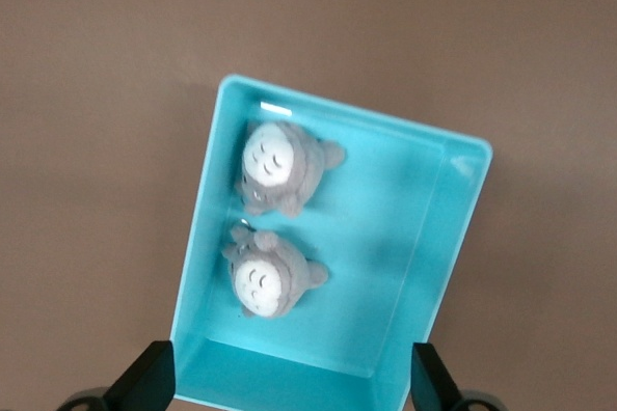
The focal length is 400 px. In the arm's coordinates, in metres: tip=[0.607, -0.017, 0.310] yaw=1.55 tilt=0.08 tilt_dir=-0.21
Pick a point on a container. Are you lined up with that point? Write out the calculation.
Container: at (438, 230)
Going straight down, the gripper lands at: (313, 223)
Error right in the picture ≈ 0.130 m
Error up in the picture ≈ 0.000 m
Picture right, in the arm's axes = (cos(yaw), sin(yaw)) = (cos(1.55), sin(1.55)) = (0.021, 1.000)
Picture up, in the arm's axes = (-sin(yaw), cos(yaw)) = (-1.000, 0.021)
Move = error right * picture right + error up * picture up = 0.130 * (0.021, 1.000) + 0.000 * (-1.000, 0.021) = (0.003, 0.130) m
New position = tip + move = (0.607, -0.017) + (0.003, 0.130) = (0.610, 0.113) m
Distance to move = sqrt(0.003^2 + 0.130^2) = 0.130 m
Lined up (within 0.02 m)? 0.130 >= 0.02, so no
